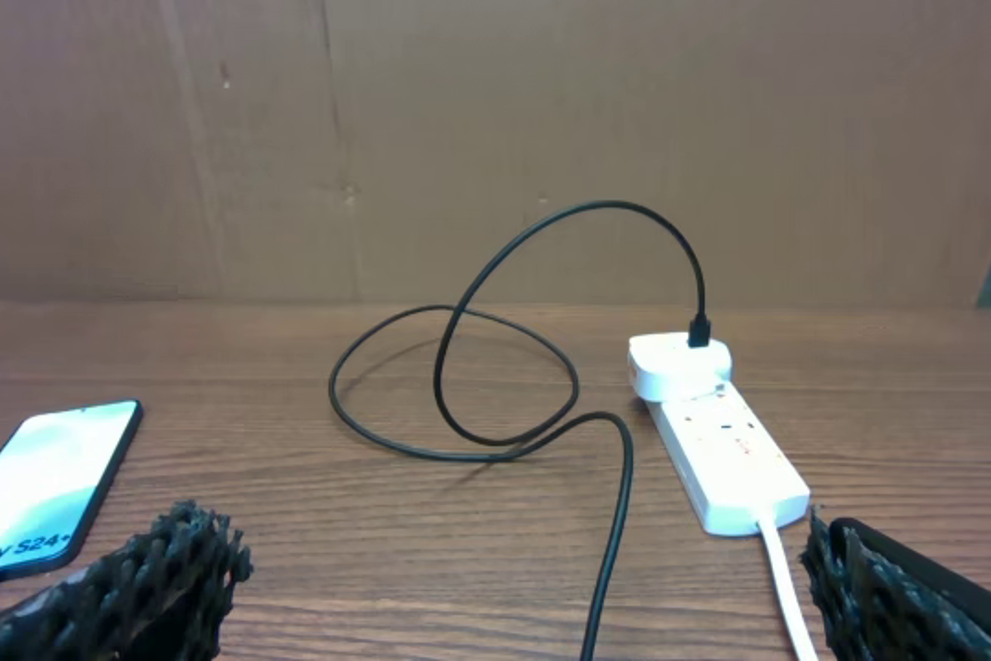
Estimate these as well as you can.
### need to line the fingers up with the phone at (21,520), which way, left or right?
Left.

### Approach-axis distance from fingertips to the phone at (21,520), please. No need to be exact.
Approx. 18 cm.

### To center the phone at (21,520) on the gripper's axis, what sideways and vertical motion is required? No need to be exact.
29 cm left and 17 cm down.

